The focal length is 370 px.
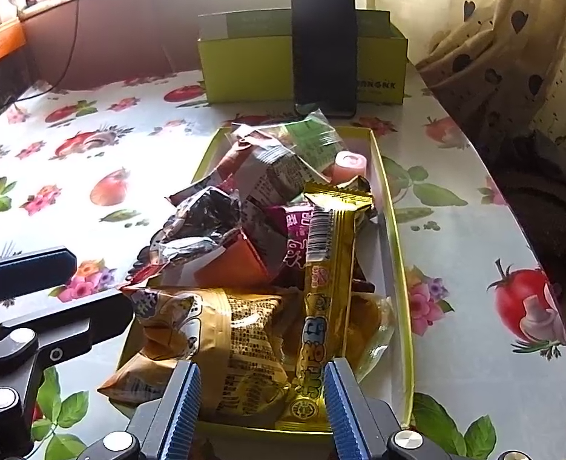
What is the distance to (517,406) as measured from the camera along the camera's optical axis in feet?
0.57

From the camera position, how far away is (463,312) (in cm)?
22.7

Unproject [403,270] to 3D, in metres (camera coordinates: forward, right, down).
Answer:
(0.214, 0.072, 0.023)

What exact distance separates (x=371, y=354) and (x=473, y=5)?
26.17 inches

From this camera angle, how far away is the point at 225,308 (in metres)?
0.17

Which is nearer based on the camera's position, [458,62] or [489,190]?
[489,190]

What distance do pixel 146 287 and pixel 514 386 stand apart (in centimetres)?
22.6

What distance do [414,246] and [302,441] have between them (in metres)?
0.17

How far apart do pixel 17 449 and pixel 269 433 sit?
114 mm

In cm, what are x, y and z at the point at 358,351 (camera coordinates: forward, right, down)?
(19.3, 4.2, 6.6)

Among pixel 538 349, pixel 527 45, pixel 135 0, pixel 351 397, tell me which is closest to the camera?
pixel 351 397

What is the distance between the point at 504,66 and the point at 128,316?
0.74m

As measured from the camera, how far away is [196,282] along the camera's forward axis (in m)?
0.20

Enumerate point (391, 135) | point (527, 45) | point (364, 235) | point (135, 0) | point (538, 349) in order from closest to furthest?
point (538, 349)
point (364, 235)
point (391, 135)
point (527, 45)
point (135, 0)

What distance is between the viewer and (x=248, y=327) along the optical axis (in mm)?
166

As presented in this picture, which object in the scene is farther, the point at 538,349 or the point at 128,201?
the point at 128,201

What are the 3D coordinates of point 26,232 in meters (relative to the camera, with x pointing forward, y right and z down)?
(0.320, -0.263, -0.005)

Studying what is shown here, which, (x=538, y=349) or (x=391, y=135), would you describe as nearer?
(x=538, y=349)

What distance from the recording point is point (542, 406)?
17.0 centimetres

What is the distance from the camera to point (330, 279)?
176mm

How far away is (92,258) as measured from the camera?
284mm

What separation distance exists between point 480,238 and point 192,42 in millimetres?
671

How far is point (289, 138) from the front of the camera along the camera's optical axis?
29.6 cm
